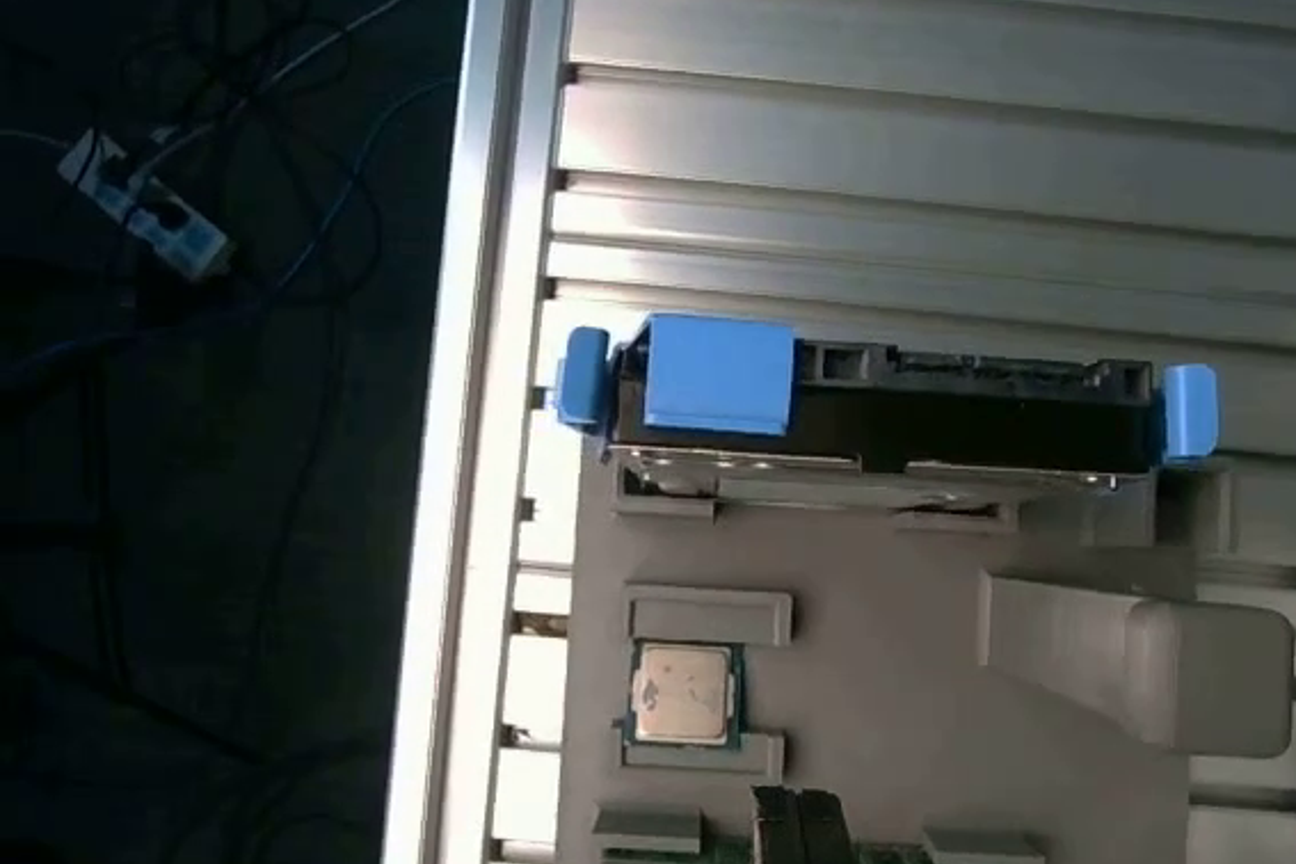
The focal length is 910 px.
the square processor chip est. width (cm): 3
